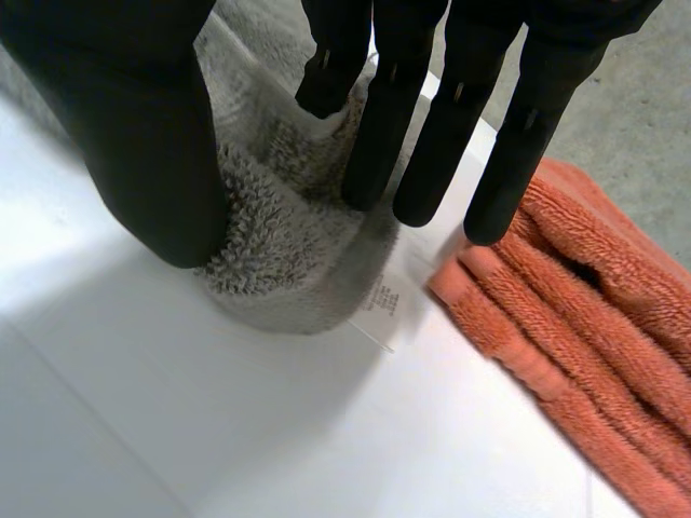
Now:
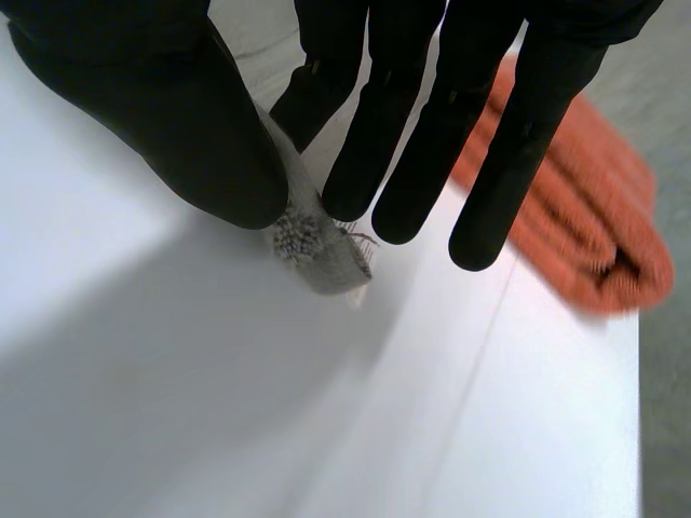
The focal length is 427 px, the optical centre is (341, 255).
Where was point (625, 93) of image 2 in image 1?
[635, 198]
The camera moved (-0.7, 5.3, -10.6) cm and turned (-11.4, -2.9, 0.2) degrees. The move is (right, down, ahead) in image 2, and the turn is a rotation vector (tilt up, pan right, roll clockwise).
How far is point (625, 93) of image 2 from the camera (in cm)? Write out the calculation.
Same point in image 1: (635, 198)
Lens distortion: small
Corrected for the turn = (635, 198) rotated by (11.4, 2.9, -0.2) degrees = (684, 103)
Disparity in x = 684 - 625 = 59 px
Pixels from centre = 684 - 341 = 343 px
Depth = (focal length · move right - pixels from centre · move ahead) / disparity = (427 · (-0.7) - 343 · (-10.6)) / 59 = (-298.9 - (-3635.8)) / 59 = 3336.9 / 59 = 56.6 cm
